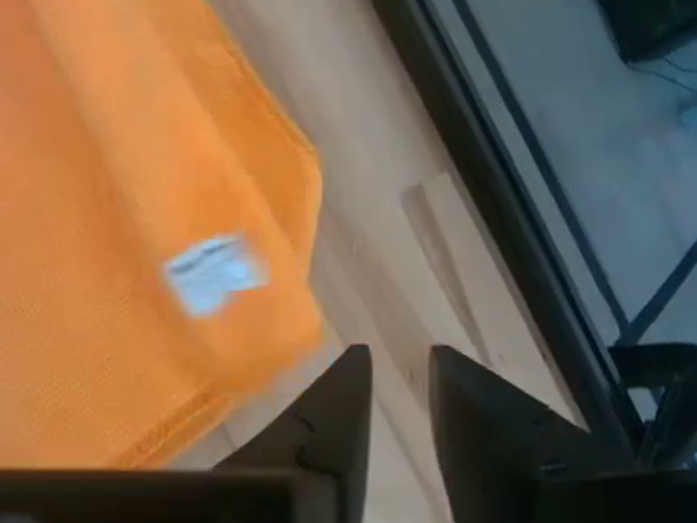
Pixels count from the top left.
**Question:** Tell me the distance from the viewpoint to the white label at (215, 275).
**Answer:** About 17.1 centimetres.

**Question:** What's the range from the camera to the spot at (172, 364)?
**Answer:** About 18.0 centimetres.

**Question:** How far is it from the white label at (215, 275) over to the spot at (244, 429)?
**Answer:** About 6.0 centimetres.

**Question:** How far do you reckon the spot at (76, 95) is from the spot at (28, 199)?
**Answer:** About 3.9 centimetres.

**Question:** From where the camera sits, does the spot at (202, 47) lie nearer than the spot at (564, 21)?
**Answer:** Yes.

